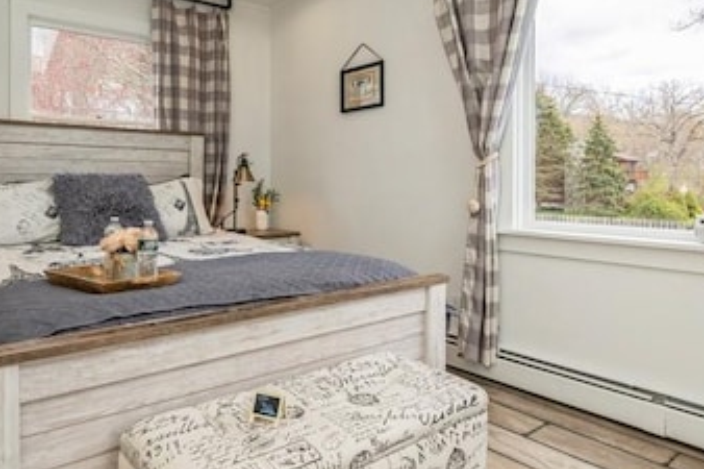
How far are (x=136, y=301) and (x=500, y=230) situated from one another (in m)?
1.88

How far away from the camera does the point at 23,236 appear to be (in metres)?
2.62

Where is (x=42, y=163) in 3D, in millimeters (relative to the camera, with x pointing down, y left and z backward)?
(-425, 1838, -3084)

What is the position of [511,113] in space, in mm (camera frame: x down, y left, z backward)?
(-615, -789, -2746)

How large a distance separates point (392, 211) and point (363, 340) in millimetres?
1513

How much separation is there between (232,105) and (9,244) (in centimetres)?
200

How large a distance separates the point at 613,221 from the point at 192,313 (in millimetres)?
1959

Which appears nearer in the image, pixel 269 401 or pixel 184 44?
pixel 269 401

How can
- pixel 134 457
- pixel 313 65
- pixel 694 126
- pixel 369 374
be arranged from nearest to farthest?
pixel 134 457 → pixel 369 374 → pixel 694 126 → pixel 313 65

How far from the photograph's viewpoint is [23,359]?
3.95ft

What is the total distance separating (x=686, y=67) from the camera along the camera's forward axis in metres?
2.32

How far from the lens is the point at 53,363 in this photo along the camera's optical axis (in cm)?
127

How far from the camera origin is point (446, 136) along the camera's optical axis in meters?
3.05

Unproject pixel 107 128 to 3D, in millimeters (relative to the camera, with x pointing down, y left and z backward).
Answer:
(-676, 1549, -3295)

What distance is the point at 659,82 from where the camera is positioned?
240 cm

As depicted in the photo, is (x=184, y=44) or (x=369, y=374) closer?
(x=369, y=374)

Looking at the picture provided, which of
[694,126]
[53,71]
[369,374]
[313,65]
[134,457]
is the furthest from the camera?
[313,65]

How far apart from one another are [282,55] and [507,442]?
3.14 m

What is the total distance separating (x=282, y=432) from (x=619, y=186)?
1969 millimetres

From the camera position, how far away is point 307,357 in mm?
1839

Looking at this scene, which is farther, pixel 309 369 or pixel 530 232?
pixel 530 232

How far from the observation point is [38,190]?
2.76 meters

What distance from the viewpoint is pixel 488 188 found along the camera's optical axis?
274cm
